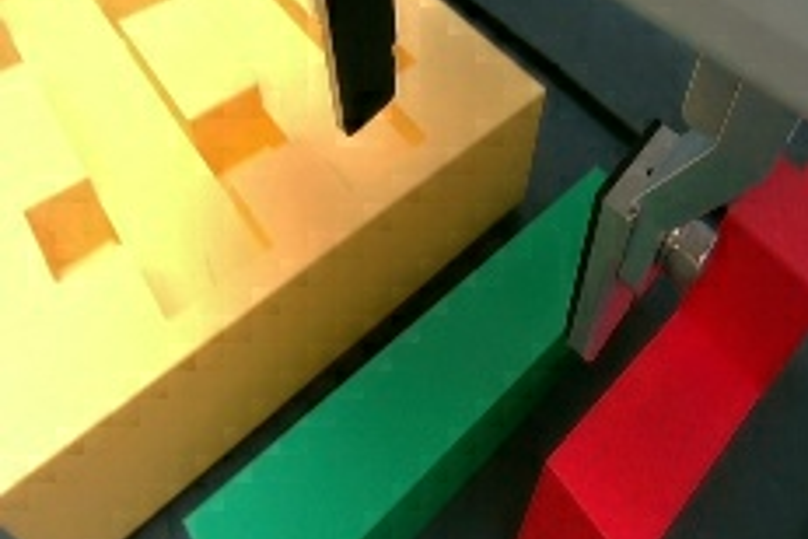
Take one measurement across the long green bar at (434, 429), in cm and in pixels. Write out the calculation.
Physical span ~ 5.0 cm
Opposite edges: (370, 365), (474, 469)
Apparent span = sqrt((474 - 370)**2 + (469 - 365)**2) = 147 px
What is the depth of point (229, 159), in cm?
24.2
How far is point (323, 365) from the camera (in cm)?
22.6
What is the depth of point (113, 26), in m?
0.278
